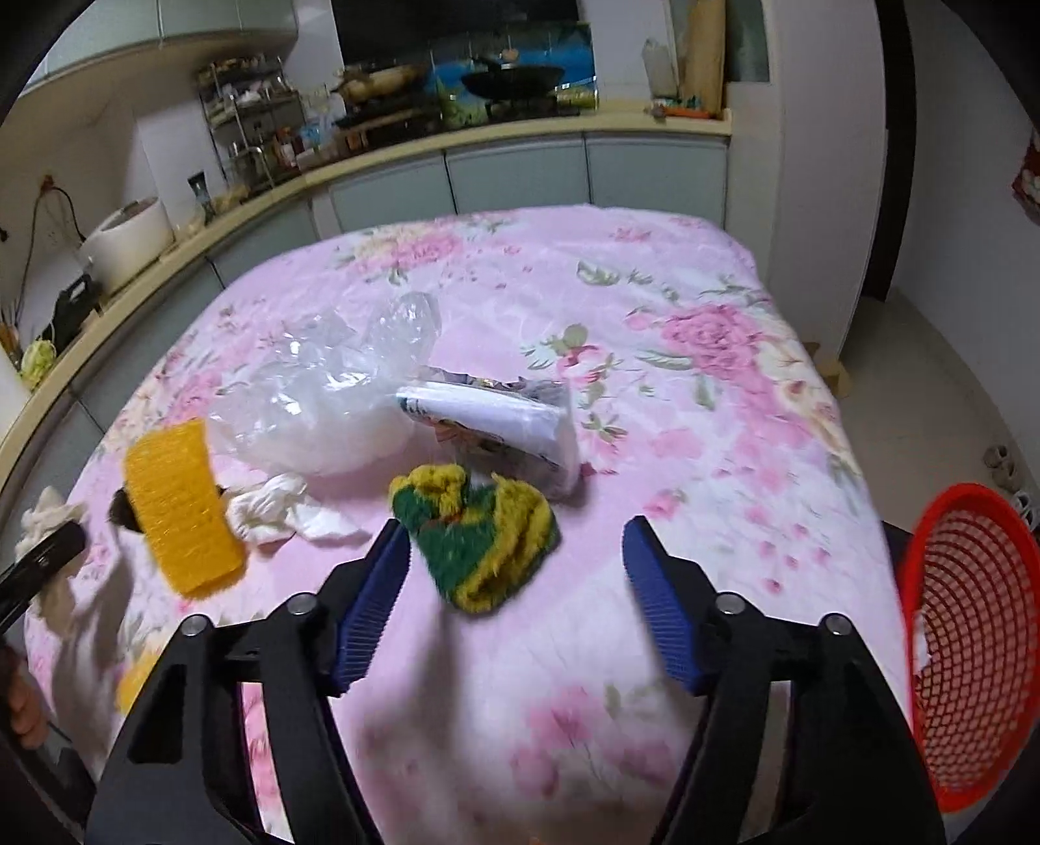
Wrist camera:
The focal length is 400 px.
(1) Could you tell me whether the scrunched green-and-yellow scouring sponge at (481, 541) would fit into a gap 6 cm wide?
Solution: Yes.
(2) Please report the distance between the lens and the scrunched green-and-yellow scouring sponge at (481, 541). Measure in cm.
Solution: 12.5 cm.
